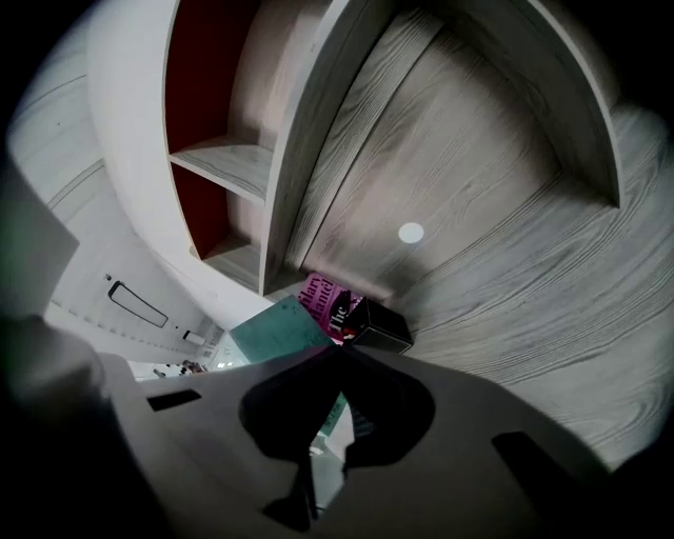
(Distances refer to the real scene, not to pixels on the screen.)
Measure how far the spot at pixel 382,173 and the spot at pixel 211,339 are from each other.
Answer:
5206 mm or so.
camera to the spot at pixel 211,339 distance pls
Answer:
That's 3430 mm.
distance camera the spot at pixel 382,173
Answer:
The camera is 225 mm from the spot at pixel 382,173.
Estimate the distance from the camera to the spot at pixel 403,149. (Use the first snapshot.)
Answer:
That's 189 mm.
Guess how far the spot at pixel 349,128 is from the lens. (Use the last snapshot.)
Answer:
Estimated at 180 mm.
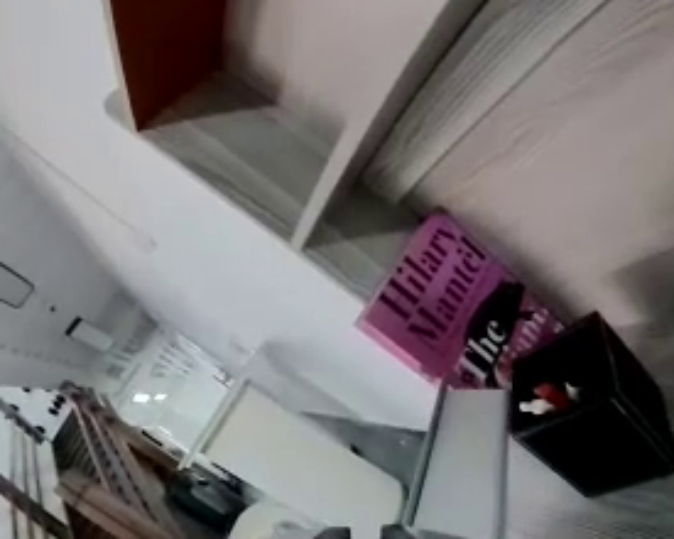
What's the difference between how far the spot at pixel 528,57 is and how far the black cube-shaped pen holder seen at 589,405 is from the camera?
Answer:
31 mm more distance.
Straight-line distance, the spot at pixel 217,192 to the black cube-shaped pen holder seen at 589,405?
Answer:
Close to 375 mm.
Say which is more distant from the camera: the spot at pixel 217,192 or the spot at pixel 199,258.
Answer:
The spot at pixel 199,258 is more distant.
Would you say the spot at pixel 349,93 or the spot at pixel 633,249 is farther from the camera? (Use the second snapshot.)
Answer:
The spot at pixel 349,93 is the farther one.
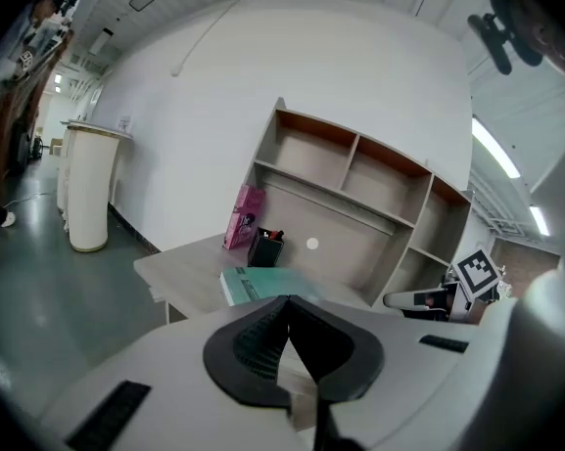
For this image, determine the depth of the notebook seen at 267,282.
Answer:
It's about 382 mm away.
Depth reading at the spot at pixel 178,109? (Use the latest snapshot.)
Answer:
687 mm or so.
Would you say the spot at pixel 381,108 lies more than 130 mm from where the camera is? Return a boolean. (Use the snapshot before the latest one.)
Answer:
true
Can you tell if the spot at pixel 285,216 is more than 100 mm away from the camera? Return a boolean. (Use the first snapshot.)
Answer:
true
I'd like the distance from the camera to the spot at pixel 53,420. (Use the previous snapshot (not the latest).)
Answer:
Roughly 4360 mm.
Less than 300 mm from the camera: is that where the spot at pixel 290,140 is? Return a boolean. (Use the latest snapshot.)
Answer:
false
